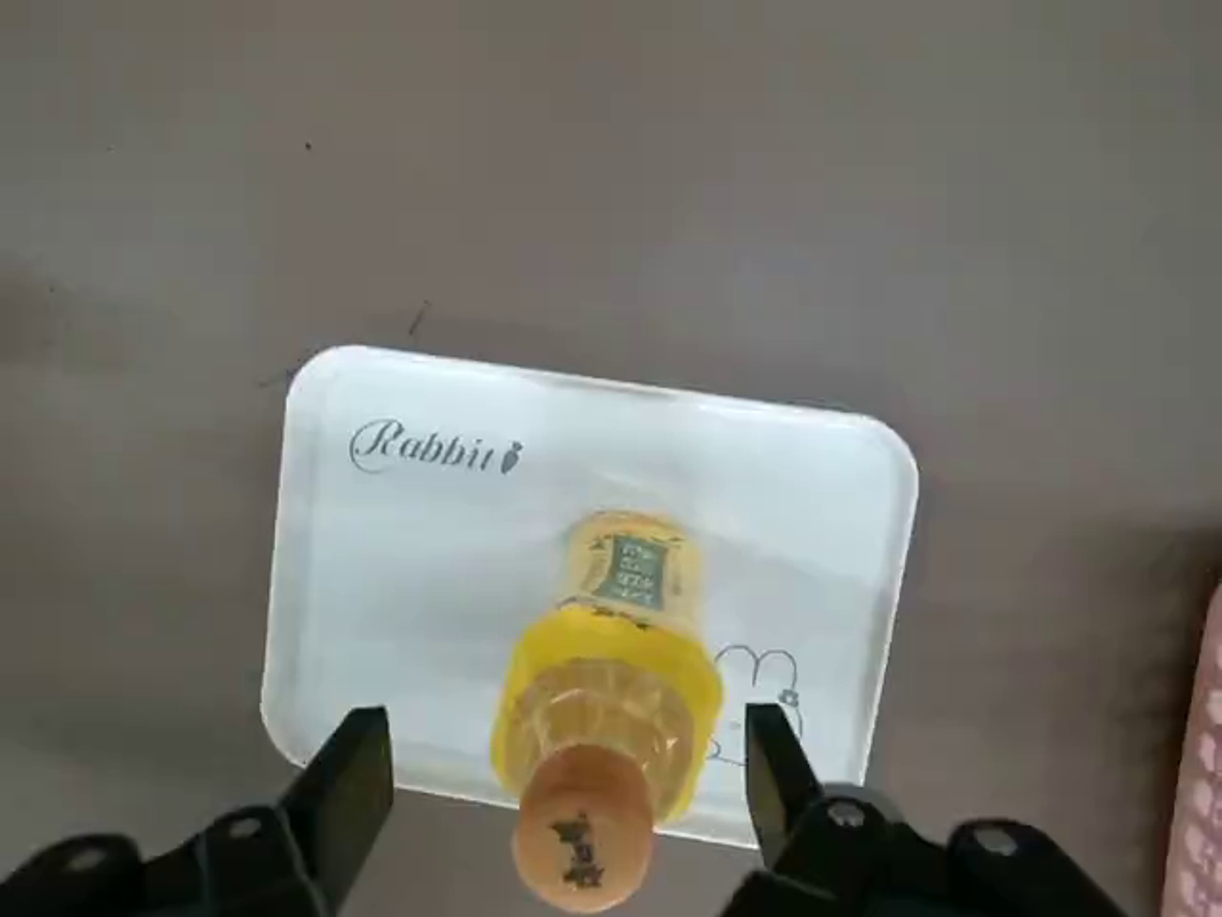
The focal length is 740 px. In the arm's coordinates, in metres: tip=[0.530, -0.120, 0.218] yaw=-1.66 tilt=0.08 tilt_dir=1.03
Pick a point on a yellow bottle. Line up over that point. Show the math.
Yellow bottle: at (613, 686)
Going straight down, the gripper lands at: (591, 658)
Error right in the picture ≈ 0.007 m
Error up in the picture ≈ -0.005 m
Picture right, in the arm's axes = (cos(yaw), sin(yaw)) = (cos(-1.66), sin(-1.66)) = (-0.089, -0.996)
Picture up, in the arm's axes = (-sin(yaw), cos(yaw)) = (0.996, -0.089)
Move = error right × picture right + error up × picture up = 0.007 × (-0.089, -0.996) + (-0.005) × (0.996, -0.089) = (-0.006, -0.007) m
Target = tip + move = (0.530, -0.120) + (-0.006, -0.007) = (0.524, -0.127) m
Distance to move = √((-0.006)² + (-0.007)²) = 0.009 m
Lined up already (within 0.02 m)? 0.009 < 0.02, so yes
